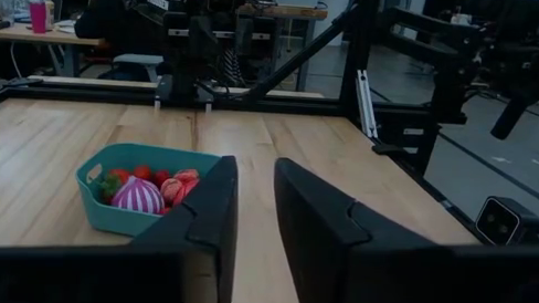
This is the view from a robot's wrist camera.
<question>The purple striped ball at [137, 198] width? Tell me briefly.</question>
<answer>The purple striped ball at [137, 198] is roughly 4.6 centimeters across.</answer>
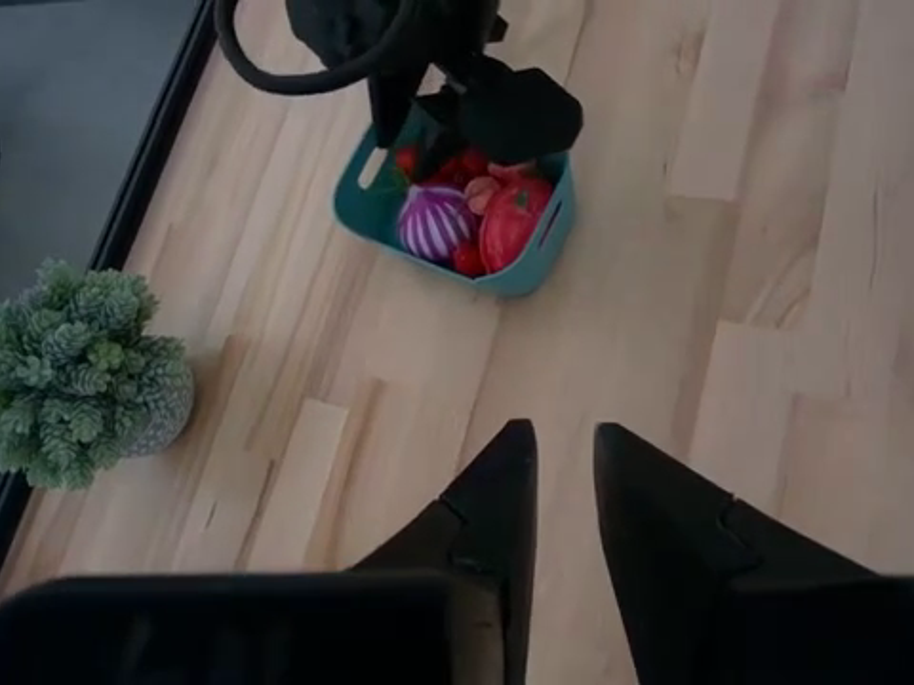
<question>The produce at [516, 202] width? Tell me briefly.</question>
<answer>The produce at [516, 202] is roughly 3.3 centimeters across.</answer>
